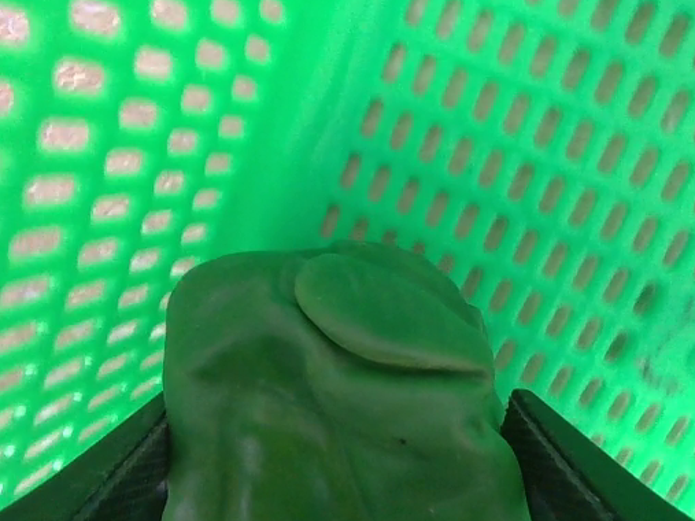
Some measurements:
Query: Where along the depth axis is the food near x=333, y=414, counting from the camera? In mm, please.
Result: 81 millimetres
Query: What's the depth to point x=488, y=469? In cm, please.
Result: 7.9 centimetres
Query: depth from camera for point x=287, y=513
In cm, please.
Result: 7.5 centimetres
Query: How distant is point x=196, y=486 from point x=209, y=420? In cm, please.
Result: 0.9 centimetres
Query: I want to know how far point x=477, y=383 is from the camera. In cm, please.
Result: 8.4 centimetres
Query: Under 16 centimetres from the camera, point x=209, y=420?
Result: Yes
